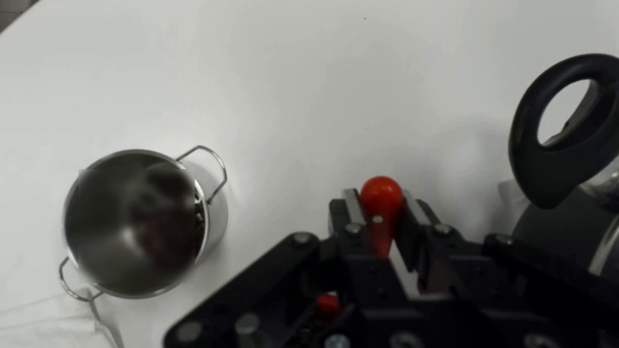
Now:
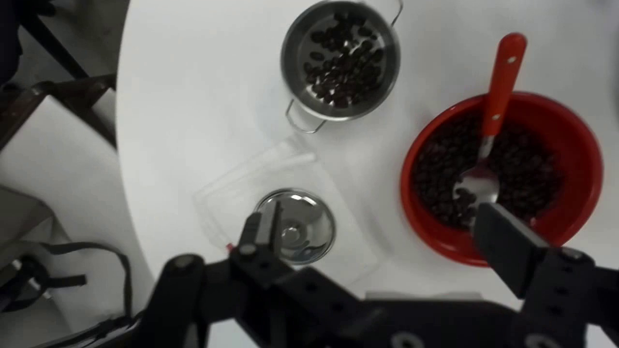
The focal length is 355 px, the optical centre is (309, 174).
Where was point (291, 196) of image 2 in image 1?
out of view
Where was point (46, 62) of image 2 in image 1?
out of view
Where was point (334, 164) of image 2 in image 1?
[136, 334]
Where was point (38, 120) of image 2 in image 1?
out of view
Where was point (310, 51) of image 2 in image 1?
[140, 192]
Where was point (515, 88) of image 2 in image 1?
hidden
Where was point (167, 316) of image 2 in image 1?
on the gripper
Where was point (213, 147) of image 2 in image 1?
out of view
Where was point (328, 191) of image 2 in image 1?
out of view
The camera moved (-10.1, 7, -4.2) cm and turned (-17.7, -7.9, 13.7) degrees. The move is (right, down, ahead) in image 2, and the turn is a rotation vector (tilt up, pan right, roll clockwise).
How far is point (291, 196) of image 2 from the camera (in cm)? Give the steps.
Same point in image 1: out of view, so can't triangulate
Estimated depth: about 37.9 cm
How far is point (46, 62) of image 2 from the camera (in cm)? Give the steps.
Same point in image 1: out of view, so can't triangulate
Estimated depth: about 115.9 cm
